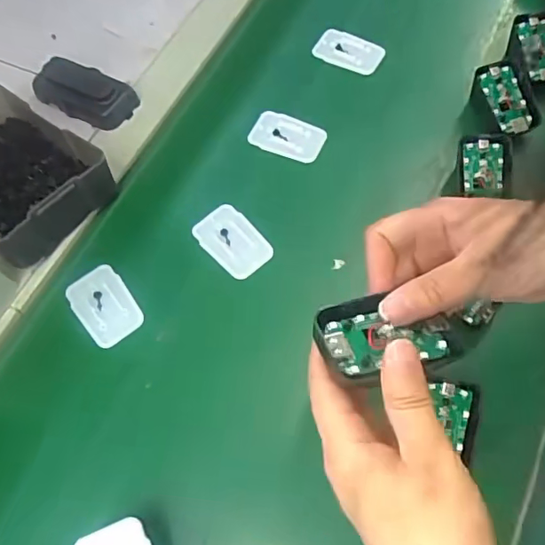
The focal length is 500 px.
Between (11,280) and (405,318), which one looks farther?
(11,280)

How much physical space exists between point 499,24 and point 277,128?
31.0 centimetres

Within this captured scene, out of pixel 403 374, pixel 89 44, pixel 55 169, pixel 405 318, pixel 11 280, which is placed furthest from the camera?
pixel 89 44

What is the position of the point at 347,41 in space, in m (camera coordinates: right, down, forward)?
(0.079, -0.243, 0.528)

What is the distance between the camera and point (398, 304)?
251mm

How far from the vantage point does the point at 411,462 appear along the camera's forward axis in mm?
203

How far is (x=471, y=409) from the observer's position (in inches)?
13.36

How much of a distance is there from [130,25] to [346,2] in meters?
0.239

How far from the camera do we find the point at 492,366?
44.4 cm

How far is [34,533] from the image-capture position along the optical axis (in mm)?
427

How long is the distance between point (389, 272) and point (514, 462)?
0.270 meters

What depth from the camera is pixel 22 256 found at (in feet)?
1.366

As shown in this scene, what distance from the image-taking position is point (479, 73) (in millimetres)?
457

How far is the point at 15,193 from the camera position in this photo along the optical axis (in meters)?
0.443

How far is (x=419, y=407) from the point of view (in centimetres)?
21.6

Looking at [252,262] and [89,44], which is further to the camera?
[89,44]

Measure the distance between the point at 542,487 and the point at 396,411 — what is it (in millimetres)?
209

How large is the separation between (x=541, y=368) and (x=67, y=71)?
523 mm

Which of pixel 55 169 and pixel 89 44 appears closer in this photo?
pixel 55 169

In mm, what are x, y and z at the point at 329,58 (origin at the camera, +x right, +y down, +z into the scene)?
(59, -221, 518)

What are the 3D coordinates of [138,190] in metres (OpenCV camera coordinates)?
(-0.129, -0.079, 0.484)

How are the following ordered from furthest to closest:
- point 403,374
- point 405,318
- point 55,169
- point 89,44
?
point 89,44
point 55,169
point 405,318
point 403,374

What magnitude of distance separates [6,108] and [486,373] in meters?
0.510
